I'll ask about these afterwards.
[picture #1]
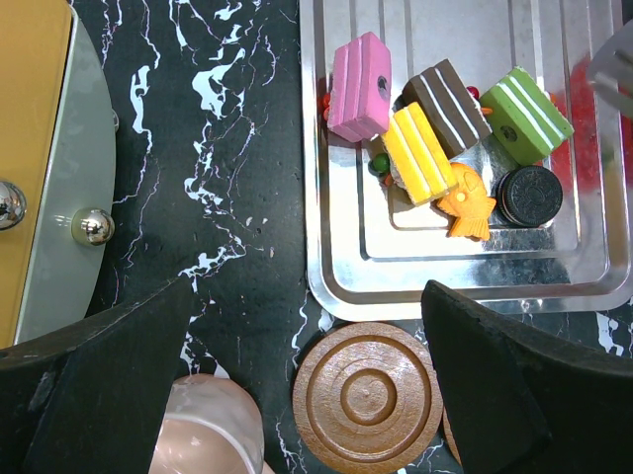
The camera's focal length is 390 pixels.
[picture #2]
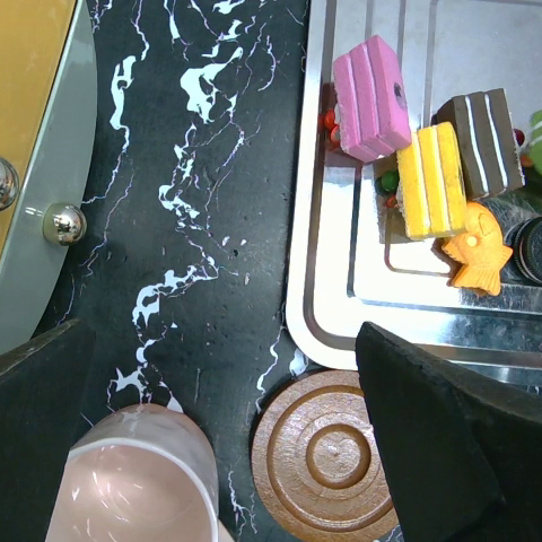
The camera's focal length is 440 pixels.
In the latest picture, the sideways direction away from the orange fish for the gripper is left.
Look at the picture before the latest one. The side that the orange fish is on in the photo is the right.
